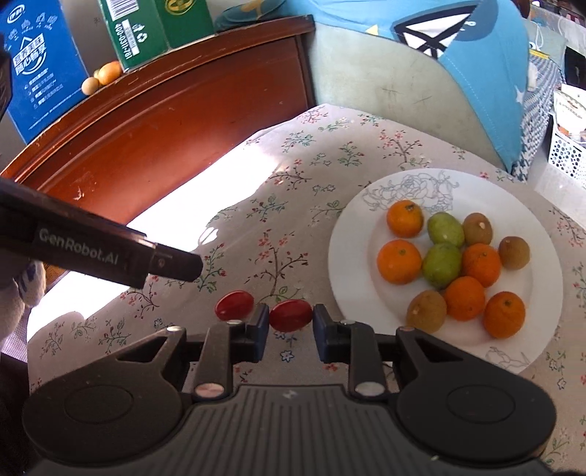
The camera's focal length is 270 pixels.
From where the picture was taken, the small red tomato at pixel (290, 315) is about 0.13 m away.
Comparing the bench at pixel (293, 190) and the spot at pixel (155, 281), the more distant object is the bench at pixel (293, 190).
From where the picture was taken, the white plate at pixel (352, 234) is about 0.22 m away.
